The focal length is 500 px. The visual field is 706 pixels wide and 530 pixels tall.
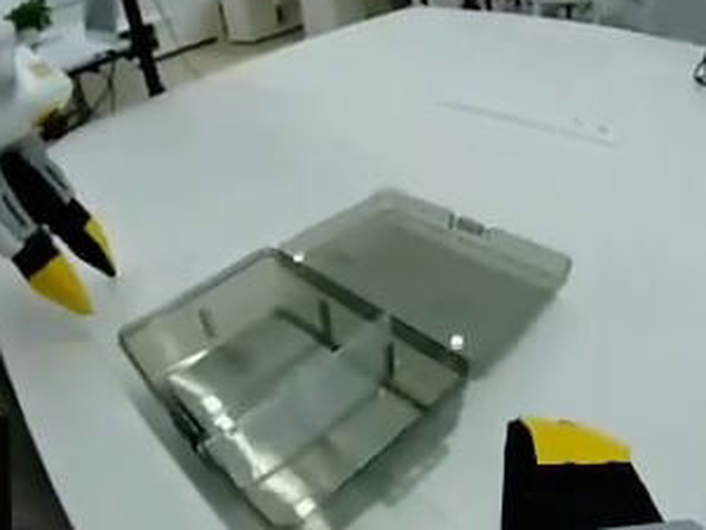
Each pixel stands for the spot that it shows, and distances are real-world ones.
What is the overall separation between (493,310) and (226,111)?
1.808 feet

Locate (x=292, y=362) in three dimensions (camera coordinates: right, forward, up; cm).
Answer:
(-3.6, 30.0, -6.0)

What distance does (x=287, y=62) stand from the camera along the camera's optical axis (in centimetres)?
88.8

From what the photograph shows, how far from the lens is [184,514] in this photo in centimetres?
21.8

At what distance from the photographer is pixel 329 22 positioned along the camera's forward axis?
3.76m

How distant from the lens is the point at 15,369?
0.986 feet

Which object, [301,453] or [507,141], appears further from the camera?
[507,141]

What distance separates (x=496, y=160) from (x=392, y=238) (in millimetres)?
189

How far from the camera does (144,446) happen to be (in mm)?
252

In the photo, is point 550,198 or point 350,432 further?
point 550,198

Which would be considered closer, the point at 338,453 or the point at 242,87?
the point at 338,453

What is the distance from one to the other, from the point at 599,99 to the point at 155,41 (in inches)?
35.15

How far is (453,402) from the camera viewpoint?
0.753 ft

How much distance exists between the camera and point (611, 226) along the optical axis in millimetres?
370

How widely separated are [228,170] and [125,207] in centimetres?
12.1

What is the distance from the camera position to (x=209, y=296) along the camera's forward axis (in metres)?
0.30

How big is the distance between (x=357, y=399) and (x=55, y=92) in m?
0.26

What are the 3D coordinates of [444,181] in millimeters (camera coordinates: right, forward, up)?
(87, 455, 75)

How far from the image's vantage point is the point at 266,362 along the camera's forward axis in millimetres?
301

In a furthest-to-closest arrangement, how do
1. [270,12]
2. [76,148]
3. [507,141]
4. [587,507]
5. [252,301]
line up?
[270,12] → [76,148] → [507,141] → [252,301] → [587,507]

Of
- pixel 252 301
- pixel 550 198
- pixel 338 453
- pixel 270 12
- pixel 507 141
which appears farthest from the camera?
pixel 270 12

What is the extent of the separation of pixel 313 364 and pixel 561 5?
2202 mm

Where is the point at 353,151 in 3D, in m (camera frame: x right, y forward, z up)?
(0.001, 0.527, 0.122)
